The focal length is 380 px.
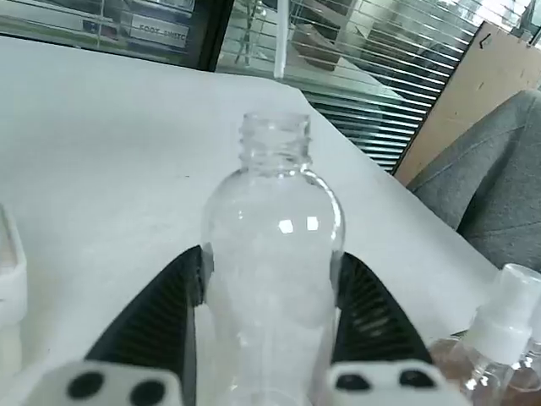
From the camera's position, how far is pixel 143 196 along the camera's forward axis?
1.167 ft

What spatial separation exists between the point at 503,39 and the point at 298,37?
53.1 centimetres

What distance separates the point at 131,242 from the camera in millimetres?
308

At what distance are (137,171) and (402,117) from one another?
751 millimetres

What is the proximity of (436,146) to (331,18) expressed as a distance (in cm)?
47.4

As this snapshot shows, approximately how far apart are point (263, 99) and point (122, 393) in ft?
2.114

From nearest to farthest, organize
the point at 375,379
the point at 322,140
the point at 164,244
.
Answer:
the point at 375,379 → the point at 164,244 → the point at 322,140

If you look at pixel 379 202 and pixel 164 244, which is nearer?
pixel 164 244

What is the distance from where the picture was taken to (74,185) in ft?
1.095

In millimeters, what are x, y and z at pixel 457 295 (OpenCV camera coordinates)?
(188, 97, 401)

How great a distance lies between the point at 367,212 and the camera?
0.481 metres

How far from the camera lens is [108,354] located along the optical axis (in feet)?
0.265

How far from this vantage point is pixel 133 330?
0.089m

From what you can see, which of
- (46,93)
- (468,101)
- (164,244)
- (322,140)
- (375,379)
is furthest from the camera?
(468,101)

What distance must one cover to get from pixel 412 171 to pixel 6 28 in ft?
3.002

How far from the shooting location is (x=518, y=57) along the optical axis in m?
0.970

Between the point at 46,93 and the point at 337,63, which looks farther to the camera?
the point at 337,63

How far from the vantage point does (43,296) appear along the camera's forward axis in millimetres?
243

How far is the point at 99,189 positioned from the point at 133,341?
0.289 metres

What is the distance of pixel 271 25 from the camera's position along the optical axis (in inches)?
28.23

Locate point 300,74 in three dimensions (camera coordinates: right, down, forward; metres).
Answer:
(0.044, -0.261, 0.771)

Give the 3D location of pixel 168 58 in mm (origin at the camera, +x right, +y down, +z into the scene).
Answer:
(-198, -260, 690)

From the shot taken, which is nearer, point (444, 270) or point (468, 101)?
point (444, 270)
